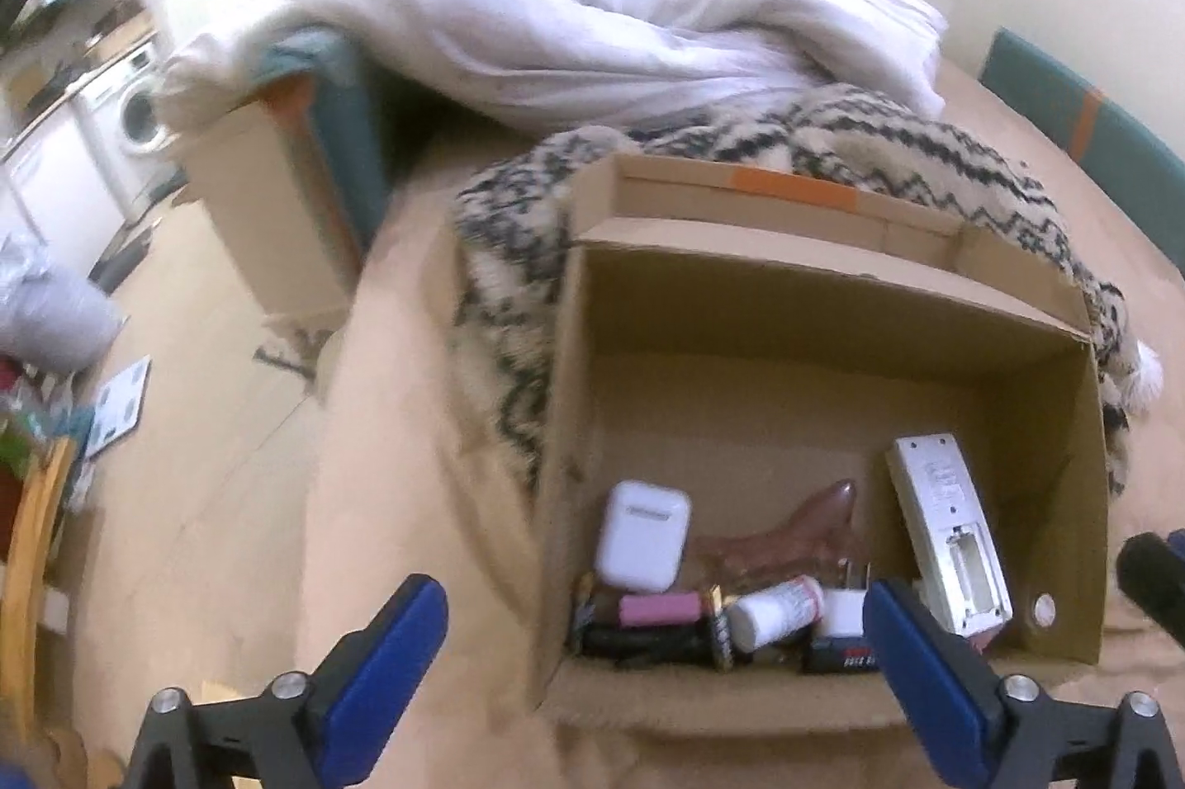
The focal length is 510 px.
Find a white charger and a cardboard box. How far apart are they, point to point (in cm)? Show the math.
White charger: at (644, 530), depth ≈ 25.5 cm
Cardboard box: at (754, 328), depth ≈ 26.0 cm
Difference in the image plane ≈ 11.9 cm
Depth difference = 26.0 - 25.5 = 0.5 cm
Straight-line distance = sqrt(difference in the image plane^2 + depth difference^2) = sqrt(11.9^2 + 0.5^2) = 11.9 cm
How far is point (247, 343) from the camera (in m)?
0.920
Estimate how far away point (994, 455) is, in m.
0.294
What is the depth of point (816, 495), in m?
0.279
